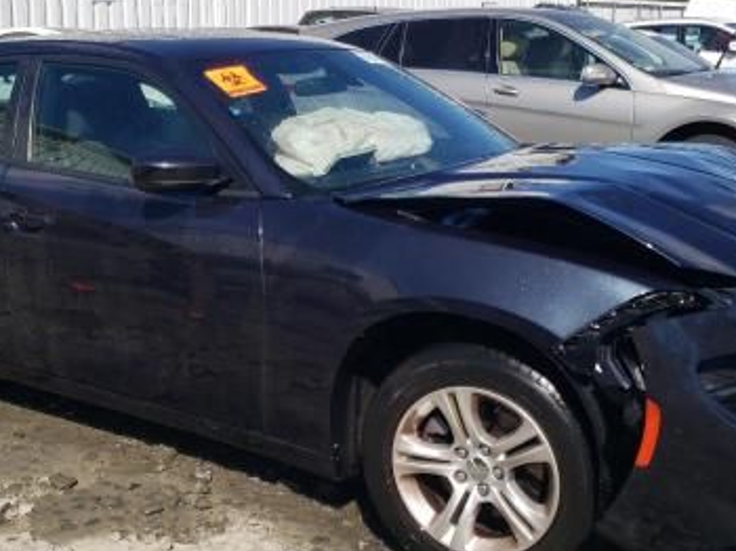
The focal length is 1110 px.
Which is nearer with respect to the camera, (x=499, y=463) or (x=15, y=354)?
(x=499, y=463)

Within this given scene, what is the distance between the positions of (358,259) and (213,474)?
1188 millimetres

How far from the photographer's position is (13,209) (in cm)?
402

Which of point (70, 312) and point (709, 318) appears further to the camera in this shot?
point (70, 312)

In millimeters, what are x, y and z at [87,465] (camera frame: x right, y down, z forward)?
(-1046, 709, 4071)

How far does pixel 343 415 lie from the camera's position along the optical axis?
345 centimetres

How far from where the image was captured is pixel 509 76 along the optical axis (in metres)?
9.03

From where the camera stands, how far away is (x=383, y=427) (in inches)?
130

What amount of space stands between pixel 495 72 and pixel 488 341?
20.5 ft

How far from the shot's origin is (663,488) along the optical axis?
9.55ft

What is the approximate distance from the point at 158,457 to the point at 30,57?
1.60 metres

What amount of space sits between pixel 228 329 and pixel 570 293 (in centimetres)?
114

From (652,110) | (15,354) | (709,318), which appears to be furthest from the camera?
(652,110)

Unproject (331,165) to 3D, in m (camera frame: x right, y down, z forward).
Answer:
(-0.12, -0.37, 3.72)

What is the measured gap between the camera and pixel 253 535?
141 inches

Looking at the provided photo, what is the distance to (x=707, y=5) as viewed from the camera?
89.8 ft

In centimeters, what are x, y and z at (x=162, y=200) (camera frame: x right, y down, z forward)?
(-69, -25, 368)

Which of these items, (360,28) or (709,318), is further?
(360,28)

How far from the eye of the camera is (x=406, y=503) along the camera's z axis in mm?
3327

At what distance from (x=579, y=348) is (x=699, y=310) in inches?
12.8

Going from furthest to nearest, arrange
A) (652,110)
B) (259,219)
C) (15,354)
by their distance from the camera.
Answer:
1. (652,110)
2. (15,354)
3. (259,219)

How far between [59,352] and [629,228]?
2.11 m

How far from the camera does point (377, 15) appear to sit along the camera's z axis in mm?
9898
